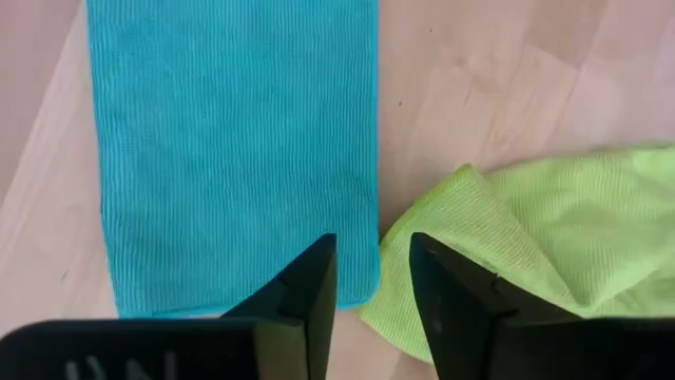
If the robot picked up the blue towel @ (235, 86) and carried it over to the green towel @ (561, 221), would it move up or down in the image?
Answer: down
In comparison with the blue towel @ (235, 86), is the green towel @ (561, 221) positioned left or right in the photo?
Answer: right
